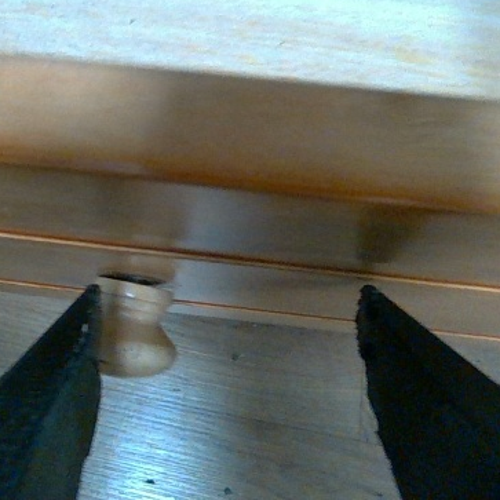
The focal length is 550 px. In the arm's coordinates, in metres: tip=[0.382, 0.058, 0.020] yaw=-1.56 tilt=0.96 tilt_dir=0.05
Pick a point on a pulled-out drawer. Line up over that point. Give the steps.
Pulled-out drawer: at (134, 328)
Where the gripper would land: (206, 397)
Gap right in the image ~ -0.015 m
Gap up in the image ~ -0.006 m (measured parallel to the ground, though from here the point appears above the landing spot)
Image right, in the arm's axes = (cos(yaw), sin(yaw)) = (cos(-1.56), sin(-1.56)) = (0.011, -1.000)
Image up, in the arm's axes = (-sin(yaw), cos(yaw)) = (1.000, 0.011)
Move = gap right * image right + gap up * image up = -0.015 * (0.011, -1.000) + (-0.006) * (1.000, 0.011) = (-0.006, 0.015) m
Target = tip + move = (0.382, 0.058) + (-0.006, 0.015) = (0.376, 0.073) m
Length of the move = sqrt((-0.006)**2 + 0.015**2) = 0.016 m
Lined up already (within 0.02 m)? 0.016 < 0.02, so yes
